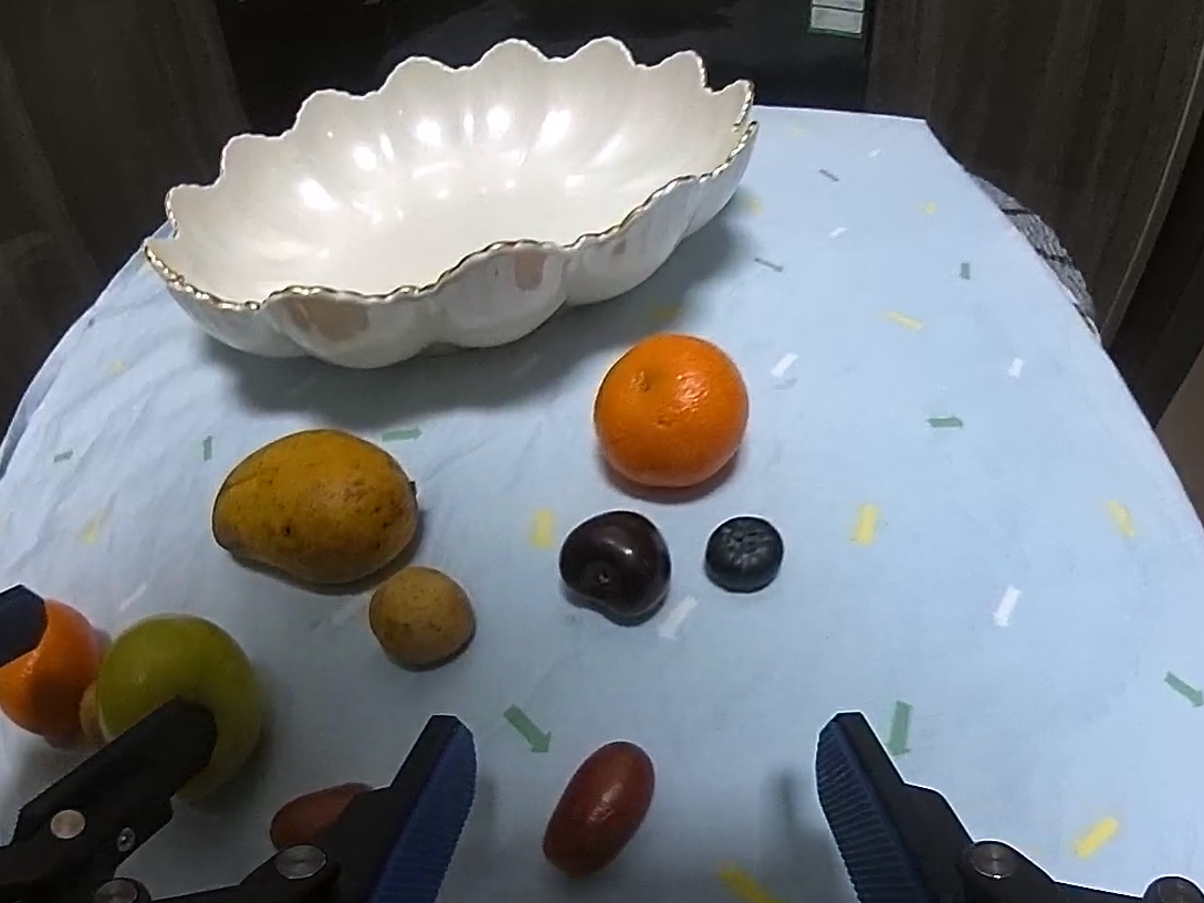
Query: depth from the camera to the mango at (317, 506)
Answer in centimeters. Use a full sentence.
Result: The distance between the lens and the mango at (317, 506) is 17.3 cm.
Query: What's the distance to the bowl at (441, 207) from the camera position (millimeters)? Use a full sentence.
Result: The distance from the camera to the bowl at (441, 207) is 323 mm.
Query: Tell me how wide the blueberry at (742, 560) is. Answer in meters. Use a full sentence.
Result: For the blueberry at (742, 560), the width is 0.021 m.
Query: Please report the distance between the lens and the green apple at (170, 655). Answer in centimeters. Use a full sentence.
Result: In this image, the depth of the green apple at (170, 655) is roughly 13.4 cm.
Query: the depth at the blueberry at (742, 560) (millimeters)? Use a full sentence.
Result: Along the camera's viewing axis, the blueberry at (742, 560) is 182 mm out.
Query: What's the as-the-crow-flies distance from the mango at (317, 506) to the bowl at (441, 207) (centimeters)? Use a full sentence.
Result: The segment joining the mango at (317, 506) and the bowl at (441, 207) has a length of 22.8 cm.
